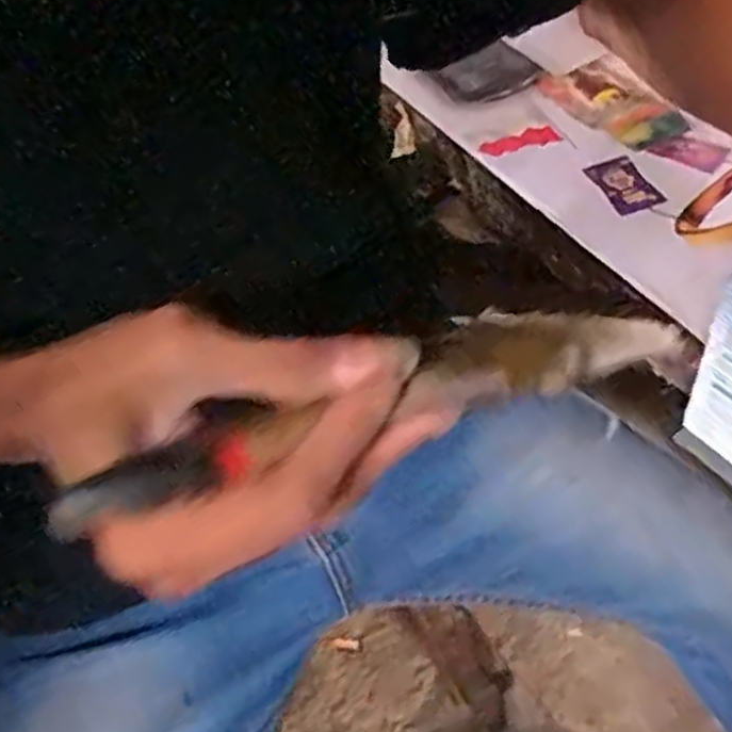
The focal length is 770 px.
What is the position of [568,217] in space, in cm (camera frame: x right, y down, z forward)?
(9.6, -7.0, 36.6)

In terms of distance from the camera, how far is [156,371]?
0.228m

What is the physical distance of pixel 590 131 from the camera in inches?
15.74

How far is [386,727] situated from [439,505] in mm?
646

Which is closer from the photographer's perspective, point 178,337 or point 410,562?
point 178,337

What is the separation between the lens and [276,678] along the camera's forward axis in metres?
0.416

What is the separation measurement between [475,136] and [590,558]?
0.281m

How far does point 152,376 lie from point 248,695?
0.812 feet

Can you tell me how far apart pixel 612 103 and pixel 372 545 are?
277mm

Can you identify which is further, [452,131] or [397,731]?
[397,731]

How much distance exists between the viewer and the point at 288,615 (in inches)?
16.42

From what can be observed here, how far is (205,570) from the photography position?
0.231m

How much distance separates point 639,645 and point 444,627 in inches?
10.15

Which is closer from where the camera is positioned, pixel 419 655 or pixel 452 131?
pixel 452 131

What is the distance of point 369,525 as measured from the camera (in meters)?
0.445

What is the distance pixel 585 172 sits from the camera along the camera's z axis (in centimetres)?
38.4

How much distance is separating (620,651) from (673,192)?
0.822 meters

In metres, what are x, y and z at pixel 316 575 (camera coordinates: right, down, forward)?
(-0.027, 0.116, 0.426)

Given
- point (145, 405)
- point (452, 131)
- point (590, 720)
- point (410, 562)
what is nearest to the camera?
point (145, 405)

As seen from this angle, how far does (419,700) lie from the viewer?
1.000 metres

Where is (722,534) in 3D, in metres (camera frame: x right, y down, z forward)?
(0.254, 0.120, 0.551)

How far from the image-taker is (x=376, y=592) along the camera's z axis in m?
0.455

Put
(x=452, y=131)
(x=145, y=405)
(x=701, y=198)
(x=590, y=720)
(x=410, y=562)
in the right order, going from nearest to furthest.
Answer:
1. (x=145, y=405)
2. (x=701, y=198)
3. (x=452, y=131)
4. (x=410, y=562)
5. (x=590, y=720)
